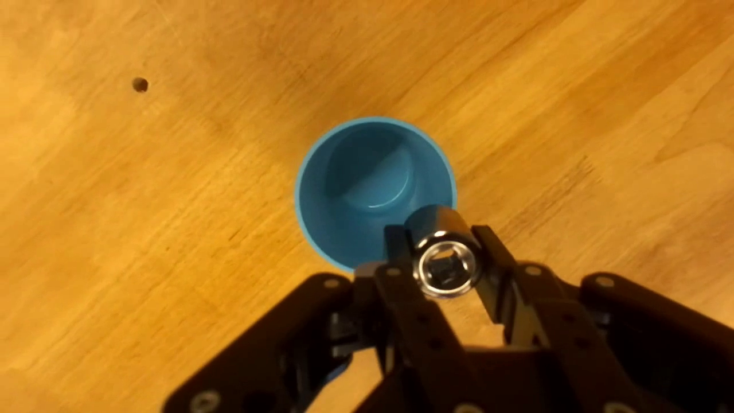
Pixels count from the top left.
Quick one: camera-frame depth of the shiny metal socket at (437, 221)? 16.5 centimeters
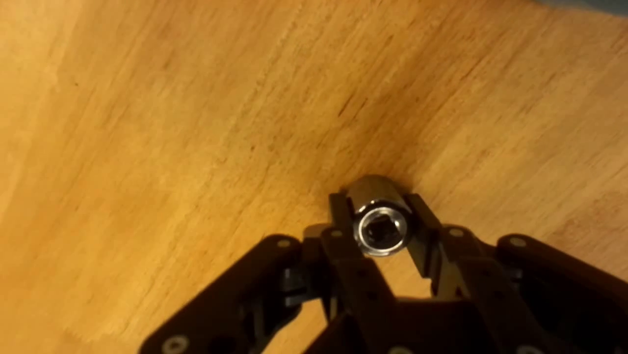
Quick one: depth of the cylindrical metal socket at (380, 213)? 14.7 centimeters
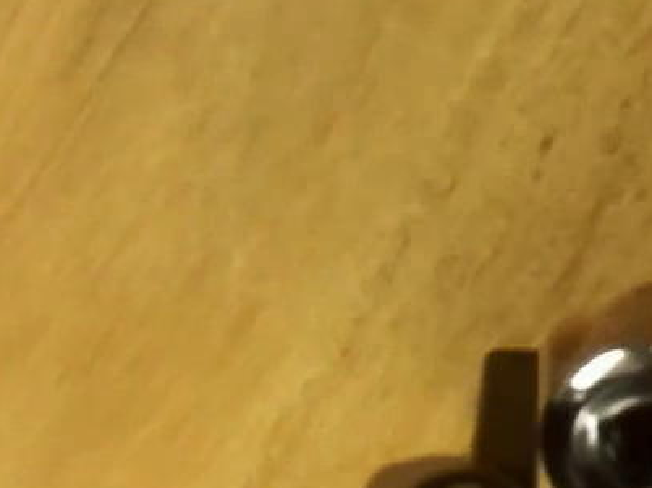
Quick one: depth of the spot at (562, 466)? 14.5 centimeters
